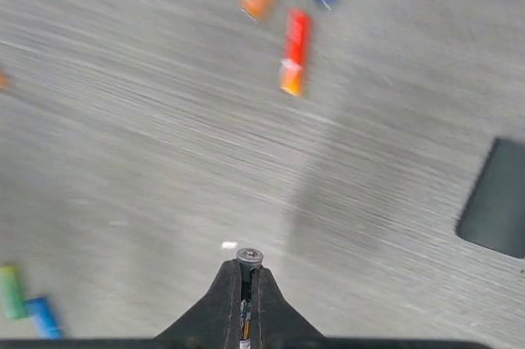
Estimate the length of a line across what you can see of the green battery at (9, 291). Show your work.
True size: about 4.2 cm
Opposite edges: (4, 266), (16, 318)
Apparent size = sqrt((16 - 4)^2 + (318 - 266)^2) = 53 px
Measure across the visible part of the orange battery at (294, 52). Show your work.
True size: about 4.3 cm
Opposite edges: (289, 93), (300, 10)
Apparent size = sqrt((300 - 289)^2 + (93 - 10)^2) = 84 px
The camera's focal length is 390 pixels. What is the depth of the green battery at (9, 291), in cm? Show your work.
Depth = focal length * true size / apparent size = 390 * 4.2 / 53 = 30.9 cm
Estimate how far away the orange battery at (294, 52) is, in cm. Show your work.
Depth = focal length * true size / apparent size = 390 * 4.3 / 84 = 20.0 cm
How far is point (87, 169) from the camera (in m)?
0.266
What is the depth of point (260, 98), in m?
0.228
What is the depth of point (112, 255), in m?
0.272
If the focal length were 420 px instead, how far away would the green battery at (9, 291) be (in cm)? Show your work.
Depth = focal length * true size / apparent size = 420 * 4.2 / 53 = 33.3 cm
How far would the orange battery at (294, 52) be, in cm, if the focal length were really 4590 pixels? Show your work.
Depth = focal length * true size / apparent size = 4590 * 4.3 / 84 = 235.0 cm
